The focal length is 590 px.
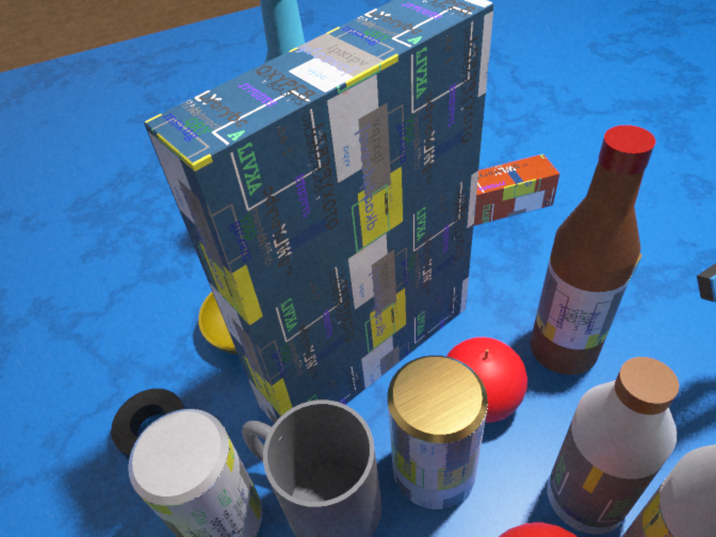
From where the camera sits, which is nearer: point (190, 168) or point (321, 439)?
point (190, 168)

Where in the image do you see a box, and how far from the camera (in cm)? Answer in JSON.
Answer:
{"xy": [337, 195], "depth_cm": 36.2}

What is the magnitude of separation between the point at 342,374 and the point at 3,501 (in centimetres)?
31.0

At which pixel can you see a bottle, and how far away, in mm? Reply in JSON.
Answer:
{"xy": [592, 258], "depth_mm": 426}

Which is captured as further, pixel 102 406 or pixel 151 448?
pixel 102 406

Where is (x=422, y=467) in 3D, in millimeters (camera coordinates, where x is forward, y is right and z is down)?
(403, 44, 136)

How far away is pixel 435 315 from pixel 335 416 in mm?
164

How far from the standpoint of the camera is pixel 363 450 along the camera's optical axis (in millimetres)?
439

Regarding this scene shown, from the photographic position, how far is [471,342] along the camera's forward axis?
1.605 ft

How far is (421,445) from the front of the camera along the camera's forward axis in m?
0.379

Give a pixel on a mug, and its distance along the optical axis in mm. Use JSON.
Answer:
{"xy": [321, 469], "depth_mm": 483}

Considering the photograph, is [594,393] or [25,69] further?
[25,69]

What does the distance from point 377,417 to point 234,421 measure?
128mm

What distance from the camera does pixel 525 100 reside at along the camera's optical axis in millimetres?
822

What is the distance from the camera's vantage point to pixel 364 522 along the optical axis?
41.9 cm

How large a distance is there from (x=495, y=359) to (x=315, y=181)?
223 mm

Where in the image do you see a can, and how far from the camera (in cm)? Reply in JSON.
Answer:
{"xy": [436, 429], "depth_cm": 37.3}

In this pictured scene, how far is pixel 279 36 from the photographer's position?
469mm

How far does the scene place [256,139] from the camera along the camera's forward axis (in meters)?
0.296

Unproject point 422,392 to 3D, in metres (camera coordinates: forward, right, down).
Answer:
(0.392, 0.043, 0.083)

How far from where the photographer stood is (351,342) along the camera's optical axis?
47.2 centimetres
